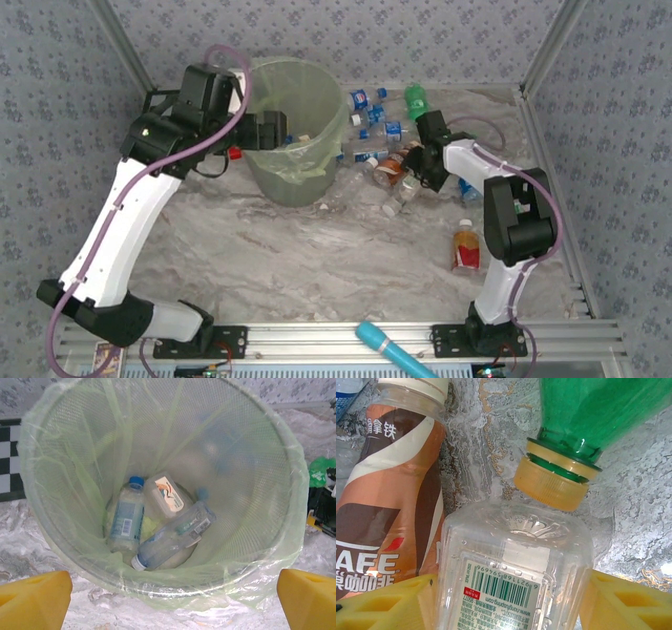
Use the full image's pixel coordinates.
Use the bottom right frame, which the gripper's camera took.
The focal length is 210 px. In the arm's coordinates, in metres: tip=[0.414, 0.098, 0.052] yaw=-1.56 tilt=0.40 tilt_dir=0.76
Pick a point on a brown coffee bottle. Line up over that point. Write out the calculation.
Brown coffee bottle: at (388, 493)
Where the gripper would land: (507, 581)
Error right in the image: about -0.051 m
Error up in the image: about 0.041 m
Image right, in the arm's axes = (cos(yaw), sin(yaw)) = (cos(-1.56), sin(-1.56)) = (0.011, -1.000)
Image up, in the arm's axes = (-sin(yaw), cos(yaw)) = (1.000, 0.011)
Move = error right * image right + error up * image up = -0.051 * (0.011, -1.000) + 0.041 * (1.000, 0.011) = (0.040, 0.051) m
New position = tip + move = (0.414, 0.098) + (0.040, 0.051) = (0.454, 0.149) m
Length of the move = sqrt(0.040^2 + 0.051^2) = 0.065 m
Lined up already (within 0.02 m)? 0.065 >= 0.02, so no
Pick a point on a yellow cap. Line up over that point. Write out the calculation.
Yellow cap: at (554, 483)
Where the gripper would land: (507, 581)
Error right in the image: about 0.021 m
Error up in the image: about 0.045 m
Image right, in the arm's axes = (cos(yaw), sin(yaw)) = (cos(-1.56), sin(-1.56)) = (0.011, -1.000)
Image up, in the arm's axes = (-sin(yaw), cos(yaw)) = (1.000, 0.011)
Move = error right * image right + error up * image up = 0.021 * (0.011, -1.000) + 0.045 * (1.000, 0.011) = (0.045, -0.021) m
New position = tip + move = (0.414, 0.098) + (0.045, -0.021) = (0.459, 0.077) m
Length of the move = sqrt(0.045^2 + (-0.021)^2) = 0.050 m
Lined up already (within 0.02 m)? 0.050 >= 0.02, so no
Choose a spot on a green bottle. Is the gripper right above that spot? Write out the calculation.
Green bottle: at (598, 409)
Where the gripper would land: (507, 581)
Error right in the image: about 0.035 m
Error up in the image: about 0.069 m
Image right, in the arm's axes = (cos(yaw), sin(yaw)) = (cos(-1.56), sin(-1.56)) = (0.011, -1.000)
Image up, in the arm's axes = (-sin(yaw), cos(yaw)) = (1.000, 0.011)
Move = error right * image right + error up * image up = 0.035 * (0.011, -1.000) + 0.069 * (1.000, 0.011) = (0.069, -0.034) m
New position = tip + move = (0.414, 0.098) + (0.069, -0.034) = (0.483, 0.064) m
Length of the move = sqrt(0.069^2 + (-0.034)^2) = 0.077 m
Lined up (within 0.02 m)? 0.077 >= 0.02, so no
